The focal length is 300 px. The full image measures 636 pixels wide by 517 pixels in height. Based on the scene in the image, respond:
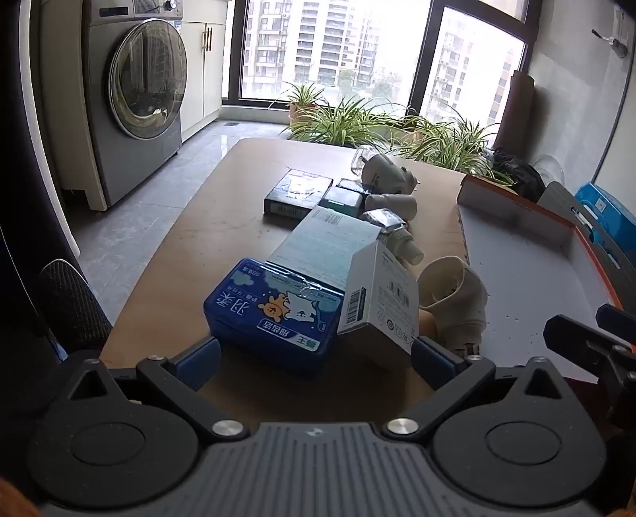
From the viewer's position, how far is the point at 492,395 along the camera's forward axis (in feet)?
0.257

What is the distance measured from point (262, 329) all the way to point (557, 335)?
0.161m

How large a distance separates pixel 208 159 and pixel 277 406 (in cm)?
130.2

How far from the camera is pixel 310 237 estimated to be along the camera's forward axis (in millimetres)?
242

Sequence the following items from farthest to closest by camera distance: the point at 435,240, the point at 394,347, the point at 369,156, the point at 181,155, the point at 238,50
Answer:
the point at 238,50, the point at 181,155, the point at 369,156, the point at 435,240, the point at 394,347

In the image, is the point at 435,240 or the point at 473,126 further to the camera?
the point at 473,126

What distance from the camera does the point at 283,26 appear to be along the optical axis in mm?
1337

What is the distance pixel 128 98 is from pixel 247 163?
0.734 m

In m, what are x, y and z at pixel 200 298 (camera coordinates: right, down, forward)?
(-0.090, 0.020, 0.220)

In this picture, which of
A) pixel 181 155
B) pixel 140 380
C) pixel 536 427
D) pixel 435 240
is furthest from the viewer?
pixel 181 155

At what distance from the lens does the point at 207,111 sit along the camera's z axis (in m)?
1.455

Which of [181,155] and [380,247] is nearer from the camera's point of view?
[380,247]

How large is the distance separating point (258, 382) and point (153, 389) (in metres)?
0.109

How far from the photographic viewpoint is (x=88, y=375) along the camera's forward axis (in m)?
0.068

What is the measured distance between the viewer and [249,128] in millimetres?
1598

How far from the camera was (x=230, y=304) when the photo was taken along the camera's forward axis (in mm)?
180

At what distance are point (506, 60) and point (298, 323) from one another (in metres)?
2.174

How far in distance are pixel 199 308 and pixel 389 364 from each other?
143 mm

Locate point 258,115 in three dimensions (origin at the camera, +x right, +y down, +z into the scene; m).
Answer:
(-0.367, -0.991, 1.676)

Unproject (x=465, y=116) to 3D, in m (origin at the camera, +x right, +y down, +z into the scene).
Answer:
(0.986, -1.031, 1.594)

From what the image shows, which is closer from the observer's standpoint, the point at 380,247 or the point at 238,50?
the point at 380,247

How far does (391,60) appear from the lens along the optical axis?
1.439 metres

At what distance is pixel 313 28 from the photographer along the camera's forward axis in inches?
52.79
